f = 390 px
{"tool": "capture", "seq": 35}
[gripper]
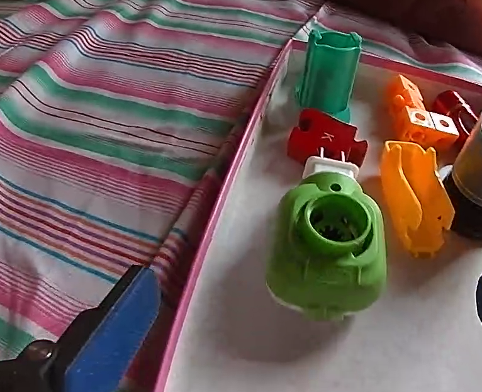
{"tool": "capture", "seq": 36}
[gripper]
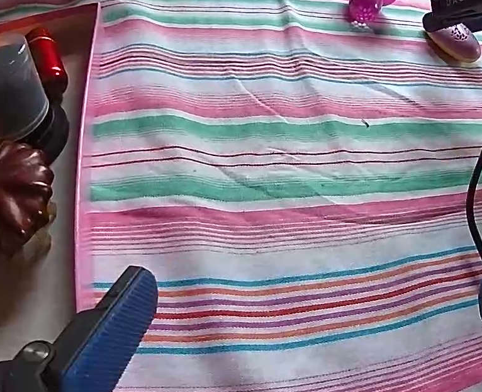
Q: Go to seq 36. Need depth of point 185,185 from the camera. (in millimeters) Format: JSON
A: {"answer_mm": 200}
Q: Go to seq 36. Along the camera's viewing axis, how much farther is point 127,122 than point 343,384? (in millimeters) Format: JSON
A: {"answer_mm": 81}
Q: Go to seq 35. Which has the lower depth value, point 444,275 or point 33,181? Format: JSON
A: {"answer": "point 444,275"}
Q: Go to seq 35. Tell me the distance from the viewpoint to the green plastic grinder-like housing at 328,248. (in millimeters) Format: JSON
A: {"answer_mm": 145}
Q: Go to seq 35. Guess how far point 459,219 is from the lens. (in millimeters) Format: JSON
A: {"answer_mm": 194}
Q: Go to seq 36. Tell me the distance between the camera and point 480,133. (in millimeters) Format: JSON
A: {"answer_mm": 245}
